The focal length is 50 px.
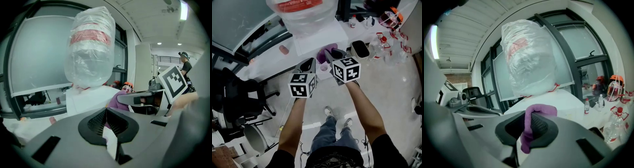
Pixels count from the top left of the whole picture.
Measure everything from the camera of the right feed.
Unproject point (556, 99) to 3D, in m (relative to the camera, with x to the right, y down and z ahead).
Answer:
(0.100, 0.047, 0.165)

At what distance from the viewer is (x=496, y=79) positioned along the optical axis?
4.007 feet

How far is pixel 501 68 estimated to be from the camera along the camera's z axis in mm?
1123

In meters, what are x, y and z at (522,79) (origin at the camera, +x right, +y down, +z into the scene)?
(-0.024, -0.023, 0.177)

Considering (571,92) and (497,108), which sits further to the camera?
(497,108)

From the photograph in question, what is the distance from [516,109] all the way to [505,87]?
1.072m

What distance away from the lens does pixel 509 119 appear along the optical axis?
0.216 feet

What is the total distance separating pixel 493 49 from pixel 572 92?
96.29 inches

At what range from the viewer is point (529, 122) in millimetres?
94

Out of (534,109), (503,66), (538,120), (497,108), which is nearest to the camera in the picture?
(538,120)

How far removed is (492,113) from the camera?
102 millimetres

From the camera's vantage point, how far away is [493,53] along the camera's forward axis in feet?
4.091

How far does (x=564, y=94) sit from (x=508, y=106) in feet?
4.723

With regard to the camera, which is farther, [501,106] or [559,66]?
[501,106]

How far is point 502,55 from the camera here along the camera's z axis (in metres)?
1.085

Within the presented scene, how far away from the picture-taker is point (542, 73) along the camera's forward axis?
16.4cm

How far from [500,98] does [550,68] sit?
1395 millimetres
